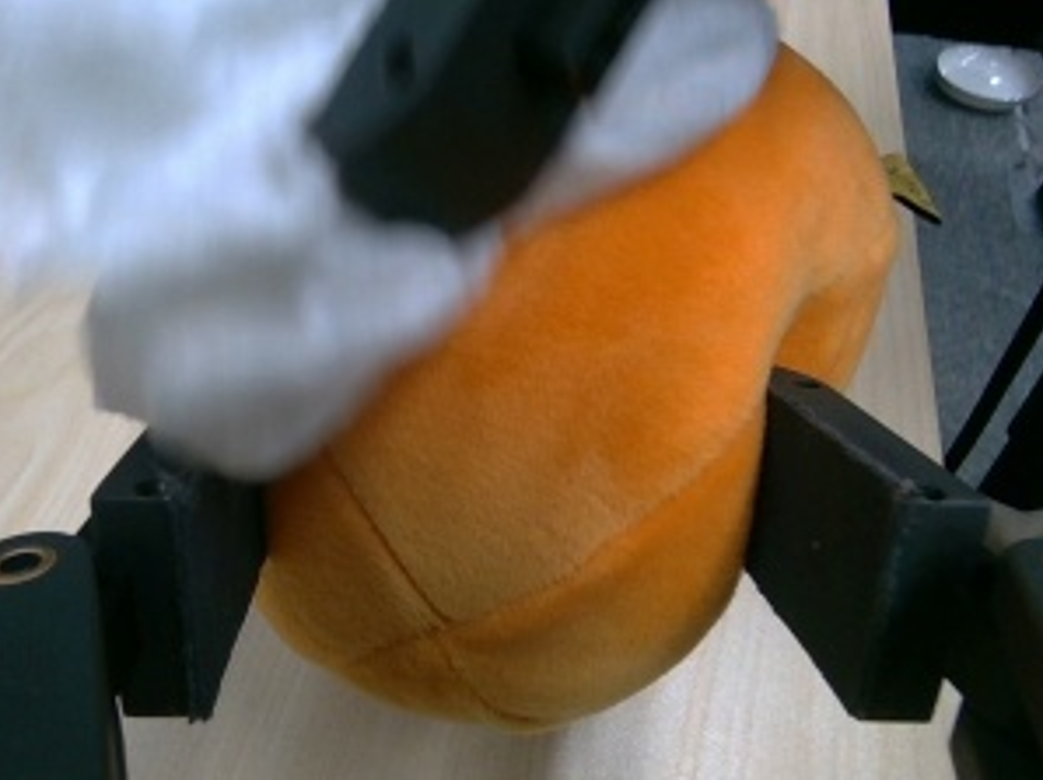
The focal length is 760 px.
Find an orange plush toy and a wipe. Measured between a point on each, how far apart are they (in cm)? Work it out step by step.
Orange plush toy: at (600, 466), depth ≈ 7.1 cm
Wipe: at (176, 204), depth ≈ 5.6 cm
Difference across the image ≈ 4.1 cm
Depth difference = 7.1 - 5.6 = 1.5 cm
Distance = √(difference across the image² + depth difference²) = √(4.1² + 1.5²) = 4.4 cm
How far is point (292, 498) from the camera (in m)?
0.081
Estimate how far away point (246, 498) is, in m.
0.082
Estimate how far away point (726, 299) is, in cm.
7.3
